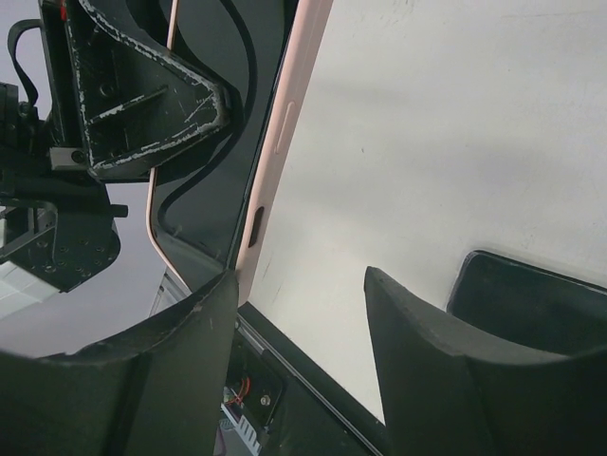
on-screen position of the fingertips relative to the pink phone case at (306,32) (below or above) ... below
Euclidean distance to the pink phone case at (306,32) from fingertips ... 87 millimetres
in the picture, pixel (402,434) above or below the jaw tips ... below
